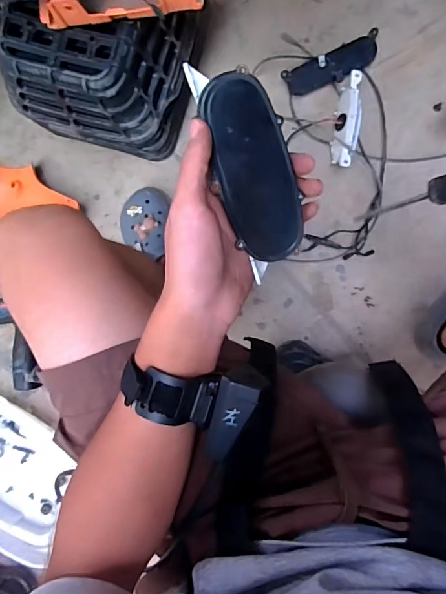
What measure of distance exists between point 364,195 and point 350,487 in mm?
542

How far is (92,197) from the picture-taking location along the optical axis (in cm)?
80.1

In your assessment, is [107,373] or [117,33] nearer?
[107,373]

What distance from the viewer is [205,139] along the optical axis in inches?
10.41

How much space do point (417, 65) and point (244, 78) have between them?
1.957ft

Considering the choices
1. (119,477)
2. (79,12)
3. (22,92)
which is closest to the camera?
(119,477)

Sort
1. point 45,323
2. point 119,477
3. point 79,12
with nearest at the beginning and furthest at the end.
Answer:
point 119,477 < point 45,323 < point 79,12

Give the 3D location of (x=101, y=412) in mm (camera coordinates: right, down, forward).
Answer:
(-98, 93, 334)

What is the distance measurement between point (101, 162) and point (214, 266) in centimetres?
63.1

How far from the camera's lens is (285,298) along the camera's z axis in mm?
756

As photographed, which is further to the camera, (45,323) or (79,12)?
(79,12)

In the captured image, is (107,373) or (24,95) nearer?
(107,373)

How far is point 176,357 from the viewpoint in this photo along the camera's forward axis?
290mm

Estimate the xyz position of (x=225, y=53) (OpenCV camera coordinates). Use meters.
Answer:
(0.004, -0.442, 0.751)

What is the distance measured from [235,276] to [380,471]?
0.671 ft

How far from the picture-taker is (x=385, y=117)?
0.707 meters

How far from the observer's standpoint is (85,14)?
1.738 ft

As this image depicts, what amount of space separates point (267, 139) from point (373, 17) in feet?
2.039

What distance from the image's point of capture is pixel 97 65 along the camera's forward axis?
56.7cm

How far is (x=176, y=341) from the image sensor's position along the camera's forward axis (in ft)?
0.941

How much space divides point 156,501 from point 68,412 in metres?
0.106

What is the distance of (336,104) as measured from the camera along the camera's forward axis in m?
0.718

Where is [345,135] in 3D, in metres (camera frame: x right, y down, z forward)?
(0.203, -0.267, 0.684)
